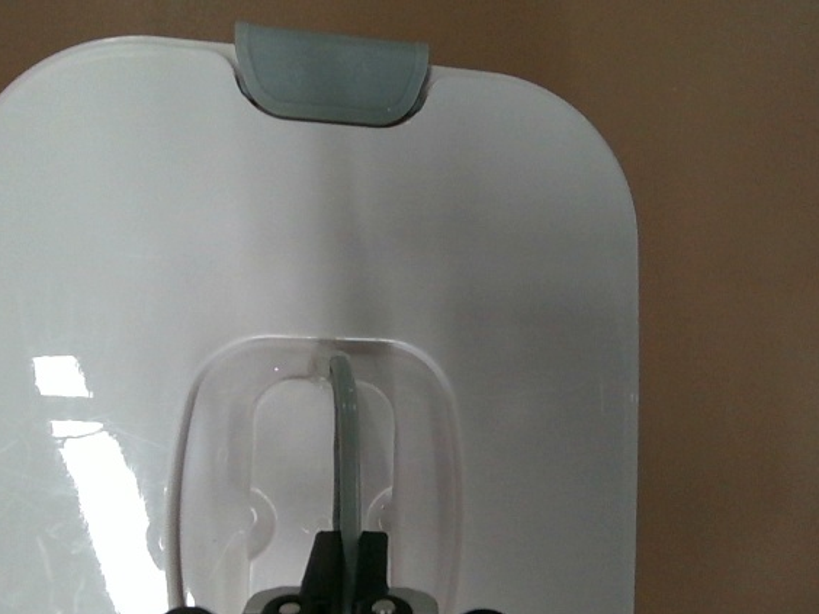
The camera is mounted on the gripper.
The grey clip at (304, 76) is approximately 3.1 centimetres in width.
